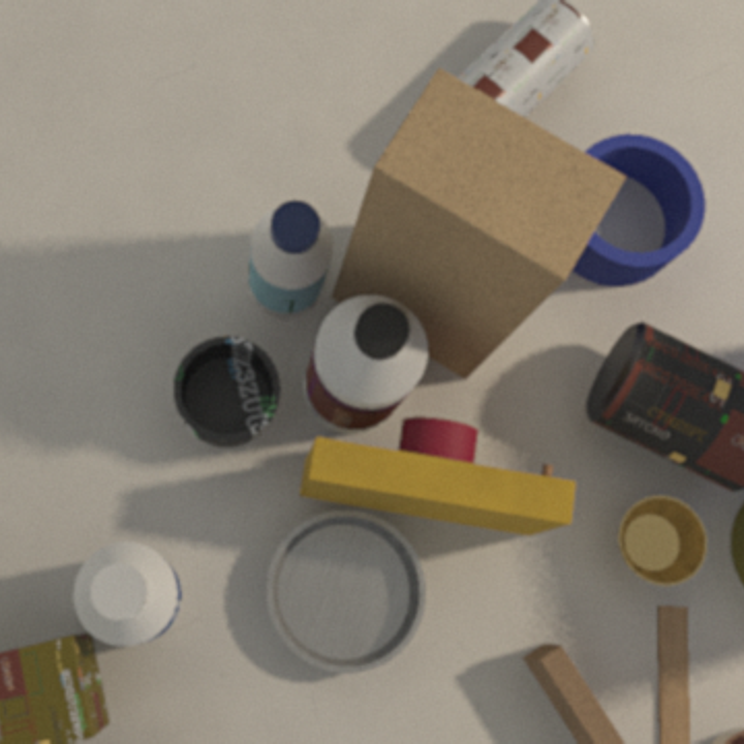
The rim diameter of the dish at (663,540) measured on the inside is 56 mm.
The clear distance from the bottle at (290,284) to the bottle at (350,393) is 27 mm.
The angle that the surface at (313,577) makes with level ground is 0 degrees.
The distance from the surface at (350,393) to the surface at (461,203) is 148 mm.
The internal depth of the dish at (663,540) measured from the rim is 20 mm.
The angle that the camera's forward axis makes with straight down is 14 degrees.
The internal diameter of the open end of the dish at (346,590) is 95 mm.
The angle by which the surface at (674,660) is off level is 0 degrees.
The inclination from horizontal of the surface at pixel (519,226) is 0 degrees.
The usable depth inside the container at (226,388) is 36 mm.
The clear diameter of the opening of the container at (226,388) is 60 mm.
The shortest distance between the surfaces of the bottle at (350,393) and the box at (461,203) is 13 mm.
